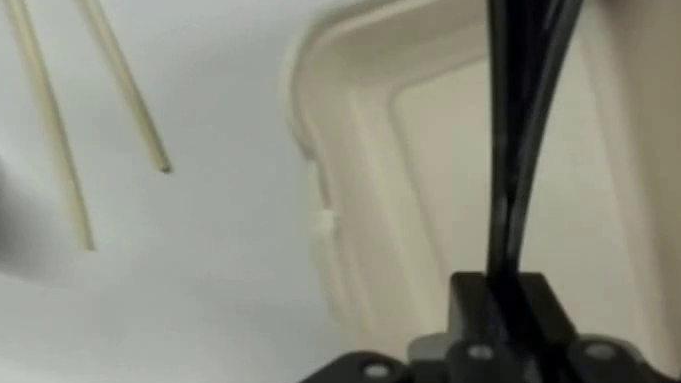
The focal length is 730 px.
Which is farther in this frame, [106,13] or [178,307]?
[178,307]

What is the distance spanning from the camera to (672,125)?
0.286 m

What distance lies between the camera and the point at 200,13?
322mm

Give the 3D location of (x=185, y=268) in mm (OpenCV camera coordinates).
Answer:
(-77, 38, 364)

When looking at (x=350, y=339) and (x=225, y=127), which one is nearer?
(x=350, y=339)

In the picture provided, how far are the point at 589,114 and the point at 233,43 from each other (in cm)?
15.2

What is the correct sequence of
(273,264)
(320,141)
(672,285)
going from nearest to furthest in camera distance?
(320,141), (672,285), (273,264)

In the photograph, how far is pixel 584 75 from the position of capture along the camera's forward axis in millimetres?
294

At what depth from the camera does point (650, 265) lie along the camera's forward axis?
1.028 ft

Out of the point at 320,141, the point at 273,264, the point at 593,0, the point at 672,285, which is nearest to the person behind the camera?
the point at 320,141

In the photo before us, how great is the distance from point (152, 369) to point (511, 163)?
11.59 inches

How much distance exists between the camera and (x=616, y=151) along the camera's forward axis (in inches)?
11.82

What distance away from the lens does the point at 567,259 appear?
1.035 feet

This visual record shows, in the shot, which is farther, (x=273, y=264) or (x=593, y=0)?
(x=273, y=264)

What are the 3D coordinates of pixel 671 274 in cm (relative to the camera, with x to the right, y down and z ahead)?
(14.3, 3.6, 31.2)

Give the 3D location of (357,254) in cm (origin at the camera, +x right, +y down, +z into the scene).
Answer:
(0.6, 2.4, 27.5)

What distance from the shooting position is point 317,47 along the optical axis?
0.829 feet

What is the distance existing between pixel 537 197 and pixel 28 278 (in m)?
0.262

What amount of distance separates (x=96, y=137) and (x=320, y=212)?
0.472 ft

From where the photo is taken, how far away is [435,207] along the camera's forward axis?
1.026 feet

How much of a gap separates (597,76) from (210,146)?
0.170 m

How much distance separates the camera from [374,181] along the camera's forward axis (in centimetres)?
30.2

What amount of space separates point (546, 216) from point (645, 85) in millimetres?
65
